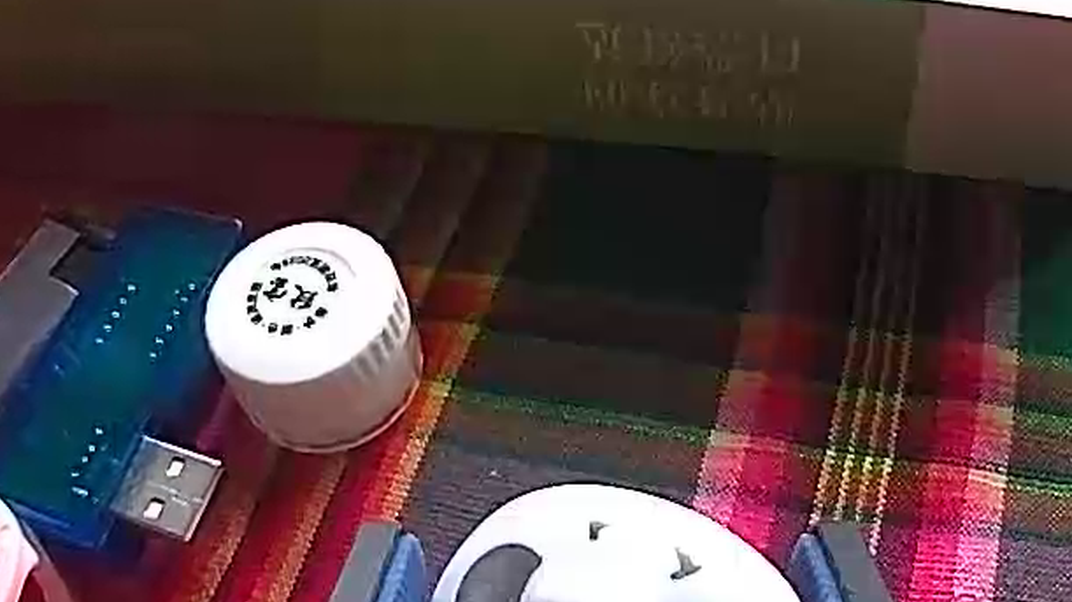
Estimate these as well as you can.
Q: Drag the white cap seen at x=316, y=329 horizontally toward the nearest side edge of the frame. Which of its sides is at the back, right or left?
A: right
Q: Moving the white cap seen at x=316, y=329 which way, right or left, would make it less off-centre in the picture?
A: right
